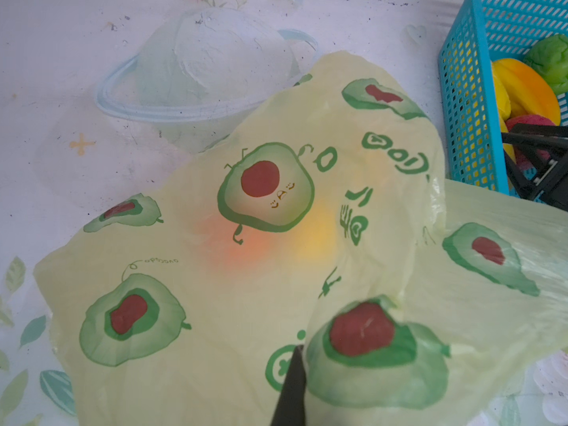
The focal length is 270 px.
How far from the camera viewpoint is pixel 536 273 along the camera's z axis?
105mm

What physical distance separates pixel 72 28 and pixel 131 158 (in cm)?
16.4

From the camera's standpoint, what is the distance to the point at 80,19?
1.100 feet

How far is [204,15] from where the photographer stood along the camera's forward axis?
352 mm

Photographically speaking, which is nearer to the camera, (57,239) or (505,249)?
(505,249)

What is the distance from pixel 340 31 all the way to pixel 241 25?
0.138 metres

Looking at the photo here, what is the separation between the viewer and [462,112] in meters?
0.317

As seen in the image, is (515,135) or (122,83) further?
(122,83)

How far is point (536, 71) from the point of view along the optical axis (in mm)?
349

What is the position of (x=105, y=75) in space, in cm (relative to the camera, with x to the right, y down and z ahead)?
(-20.5, -14.9, 32.7)

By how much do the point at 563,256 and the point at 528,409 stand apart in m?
0.349

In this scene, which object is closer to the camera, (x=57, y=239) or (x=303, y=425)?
(x=303, y=425)

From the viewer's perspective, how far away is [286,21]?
36.3 cm

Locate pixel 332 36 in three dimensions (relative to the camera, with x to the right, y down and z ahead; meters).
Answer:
(0.069, -0.232, 0.367)

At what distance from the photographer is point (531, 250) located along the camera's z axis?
0.115m

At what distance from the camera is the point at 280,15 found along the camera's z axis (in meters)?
0.364

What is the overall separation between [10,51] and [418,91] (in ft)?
1.636
